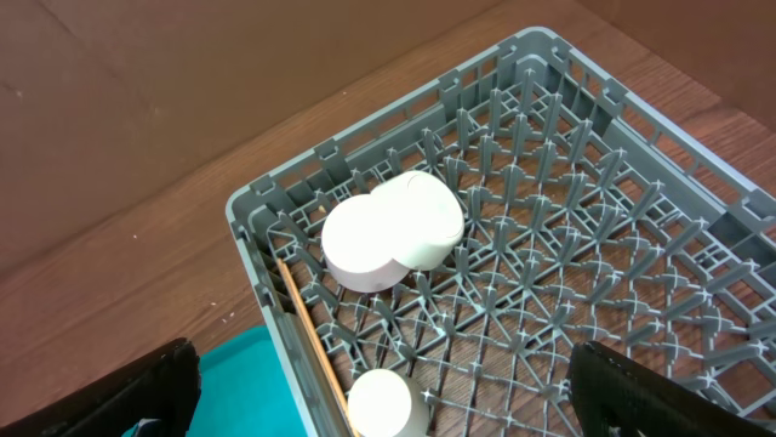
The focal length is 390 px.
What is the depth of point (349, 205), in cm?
46.5
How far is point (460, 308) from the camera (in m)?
0.469
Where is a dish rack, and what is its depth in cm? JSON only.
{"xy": [615, 250], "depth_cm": 46.3}
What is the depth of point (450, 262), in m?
0.496
